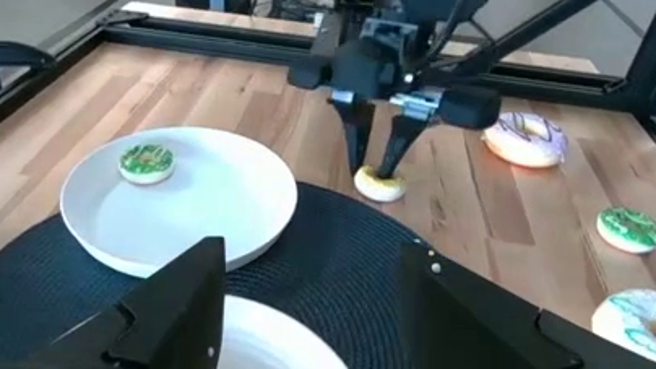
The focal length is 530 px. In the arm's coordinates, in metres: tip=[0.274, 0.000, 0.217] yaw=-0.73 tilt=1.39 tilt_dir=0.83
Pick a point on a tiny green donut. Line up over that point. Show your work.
Tiny green donut: at (145, 161)
Going straight down, the gripper lands: below the picture
Error right in the picture ≈ -0.116 m
Error up in the picture ≈ 0.340 m
Picture right, in the arm's axes = (cos(yaw), sin(yaw)) = (cos(-0.73), sin(-0.73)) = (0.745, -0.667)
Picture up, in the arm's axes = (-sin(yaw), cos(yaw)) = (0.667, 0.745)
Move = error right * picture right + error up * picture up = -0.116 * (0.745, -0.667) + 0.340 * (0.667, 0.745) = (0.140, 0.331) m
New position = tip + move = (0.274, 0.000) + (0.140, 0.331) = (0.414, 0.331) m
Distance to move = sqrt(0.140^2 + 0.331^2) = 0.359 m
Already lined up (within 0.02 m)? 0.359 >= 0.02, so no
